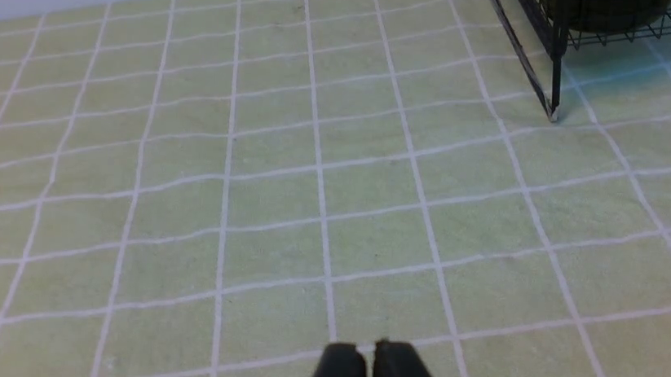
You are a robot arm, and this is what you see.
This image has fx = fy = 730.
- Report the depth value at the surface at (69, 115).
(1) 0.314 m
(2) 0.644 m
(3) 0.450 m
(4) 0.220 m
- (3) 0.450 m
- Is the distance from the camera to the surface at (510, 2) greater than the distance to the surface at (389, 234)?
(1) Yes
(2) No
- (1) Yes
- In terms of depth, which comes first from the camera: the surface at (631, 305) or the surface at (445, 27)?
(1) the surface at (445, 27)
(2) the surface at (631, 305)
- (2) the surface at (631, 305)
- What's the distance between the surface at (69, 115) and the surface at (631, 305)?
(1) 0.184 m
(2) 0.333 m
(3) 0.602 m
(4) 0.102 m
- (2) 0.333 m
